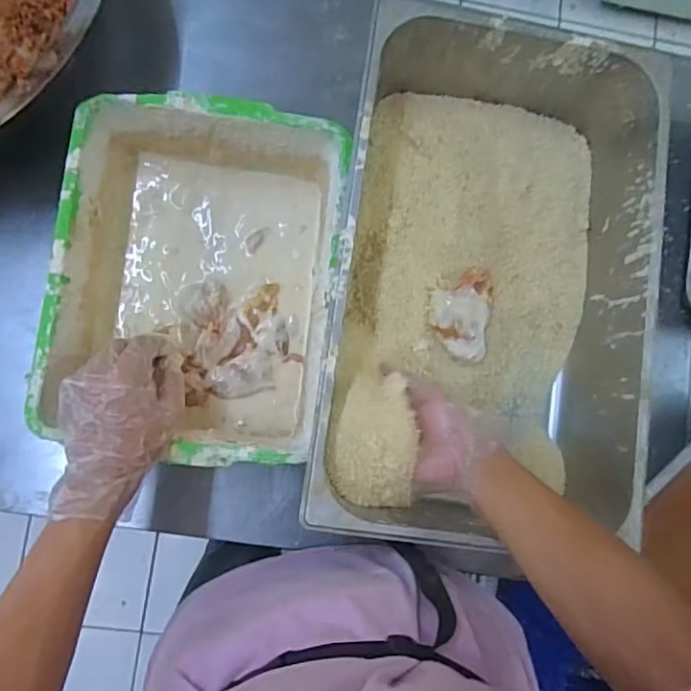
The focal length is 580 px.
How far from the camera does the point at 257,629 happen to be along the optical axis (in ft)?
1.507

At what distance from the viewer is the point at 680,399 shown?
2.367 ft

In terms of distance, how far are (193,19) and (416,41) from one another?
0.291 m

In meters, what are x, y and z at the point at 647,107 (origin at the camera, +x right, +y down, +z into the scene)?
(0.321, -0.253, 0.617)

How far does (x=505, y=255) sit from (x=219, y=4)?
1.562 ft

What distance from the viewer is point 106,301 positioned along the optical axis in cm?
63.0

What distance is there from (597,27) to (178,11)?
5.260 ft

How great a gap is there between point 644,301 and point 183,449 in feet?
1.551

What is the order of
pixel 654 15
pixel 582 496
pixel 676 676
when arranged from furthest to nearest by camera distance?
pixel 654 15 > pixel 582 496 > pixel 676 676

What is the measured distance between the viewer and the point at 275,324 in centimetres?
65.0

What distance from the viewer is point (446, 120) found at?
697 millimetres

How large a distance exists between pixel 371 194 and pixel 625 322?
1.023 ft

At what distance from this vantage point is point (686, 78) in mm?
783

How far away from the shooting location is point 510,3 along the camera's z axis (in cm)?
183.9

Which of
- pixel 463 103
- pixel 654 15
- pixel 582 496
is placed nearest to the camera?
pixel 582 496

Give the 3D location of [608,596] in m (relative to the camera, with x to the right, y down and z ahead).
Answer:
(0.185, 0.176, 0.406)

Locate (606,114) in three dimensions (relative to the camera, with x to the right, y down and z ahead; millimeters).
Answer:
(311, -275, 691)

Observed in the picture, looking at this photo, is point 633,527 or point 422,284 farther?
point 422,284

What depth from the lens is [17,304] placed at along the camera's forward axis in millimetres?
666

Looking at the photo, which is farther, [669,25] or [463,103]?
[669,25]

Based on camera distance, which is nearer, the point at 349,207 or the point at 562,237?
the point at 349,207

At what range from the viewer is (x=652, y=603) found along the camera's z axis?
386 mm

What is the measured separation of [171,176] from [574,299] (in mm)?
490
